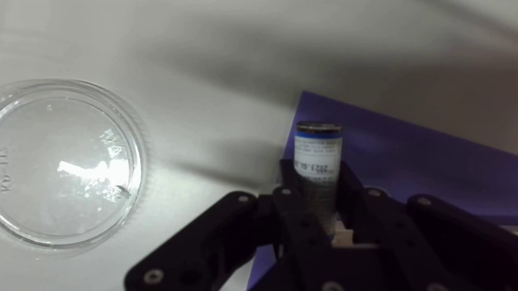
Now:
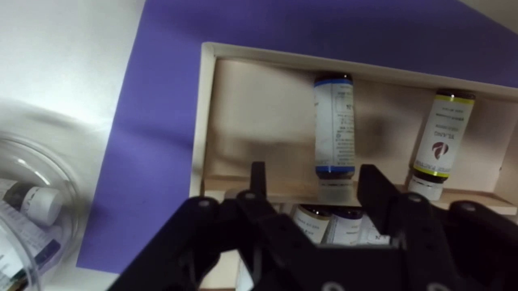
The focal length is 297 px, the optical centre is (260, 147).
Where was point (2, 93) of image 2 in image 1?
hidden
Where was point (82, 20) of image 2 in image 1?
hidden
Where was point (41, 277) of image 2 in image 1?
out of view
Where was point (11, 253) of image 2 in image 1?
out of view
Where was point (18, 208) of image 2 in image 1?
out of view
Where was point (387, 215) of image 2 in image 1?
on the gripper
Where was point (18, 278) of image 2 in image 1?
out of view
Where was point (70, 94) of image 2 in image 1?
hidden
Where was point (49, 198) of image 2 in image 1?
out of view
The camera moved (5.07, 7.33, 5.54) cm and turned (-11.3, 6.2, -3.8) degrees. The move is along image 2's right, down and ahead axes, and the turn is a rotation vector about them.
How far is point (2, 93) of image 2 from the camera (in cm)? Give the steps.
Match in image 1: hidden, so can't triangulate
Depth ≈ 17.1 cm
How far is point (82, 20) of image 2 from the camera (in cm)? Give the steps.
Match in image 1: hidden, so can't triangulate
Depth ≈ 17.0 cm
